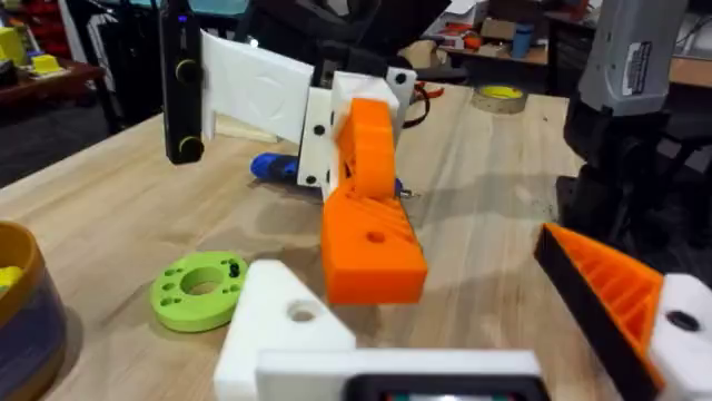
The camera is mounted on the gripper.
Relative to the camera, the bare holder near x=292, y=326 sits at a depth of 13 cm.
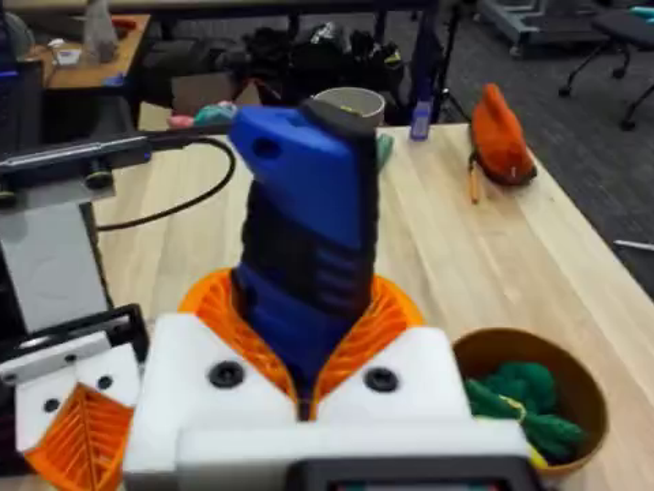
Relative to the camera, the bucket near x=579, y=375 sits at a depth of 46 cm.
